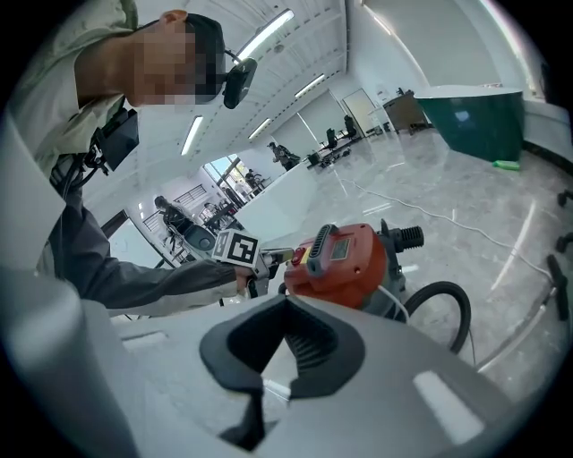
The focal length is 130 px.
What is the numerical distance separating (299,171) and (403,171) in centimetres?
146.8

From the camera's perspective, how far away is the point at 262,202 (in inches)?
58.63

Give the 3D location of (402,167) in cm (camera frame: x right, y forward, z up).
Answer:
(126.2, 115.6, 67.2)

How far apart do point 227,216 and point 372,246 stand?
176.36 inches

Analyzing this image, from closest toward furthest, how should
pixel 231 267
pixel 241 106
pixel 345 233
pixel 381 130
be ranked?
1. pixel 231 267
2. pixel 345 233
3. pixel 241 106
4. pixel 381 130

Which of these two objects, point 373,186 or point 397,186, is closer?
point 397,186

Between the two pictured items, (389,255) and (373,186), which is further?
(373,186)

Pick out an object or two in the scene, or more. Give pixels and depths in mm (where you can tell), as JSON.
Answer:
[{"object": "black hose", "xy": [465, 309]}, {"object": "small red round button", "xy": [299, 257], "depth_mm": 372}, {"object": "vacuum", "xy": [346, 258], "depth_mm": 255}]

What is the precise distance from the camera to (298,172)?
2.055 metres

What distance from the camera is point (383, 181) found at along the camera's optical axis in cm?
120.7

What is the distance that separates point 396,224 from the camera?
0.732 meters

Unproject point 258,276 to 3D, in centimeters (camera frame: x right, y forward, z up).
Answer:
(-6.1, 26.4, -9.9)

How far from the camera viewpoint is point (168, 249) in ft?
9.953

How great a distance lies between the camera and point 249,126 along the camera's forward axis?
4215mm

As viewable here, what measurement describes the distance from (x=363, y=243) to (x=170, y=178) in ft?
15.891

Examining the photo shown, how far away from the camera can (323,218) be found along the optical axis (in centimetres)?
141.7

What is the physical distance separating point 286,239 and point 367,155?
2.371 meters

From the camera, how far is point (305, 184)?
211.4 cm
